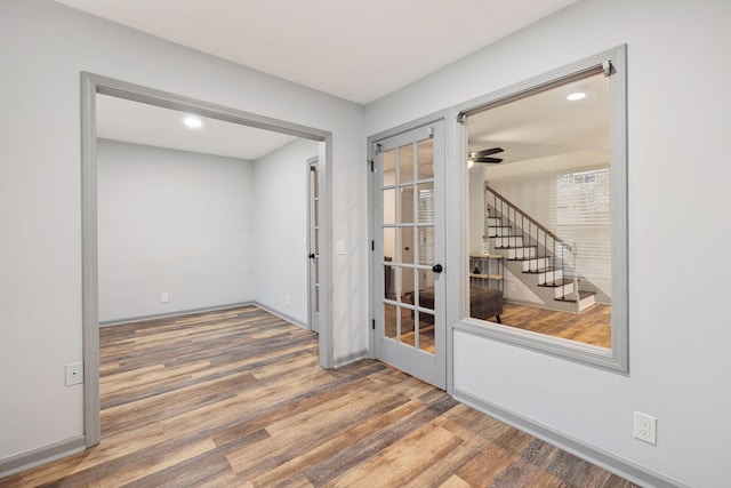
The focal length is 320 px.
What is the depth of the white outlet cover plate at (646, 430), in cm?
157.0
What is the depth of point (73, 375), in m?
1.84
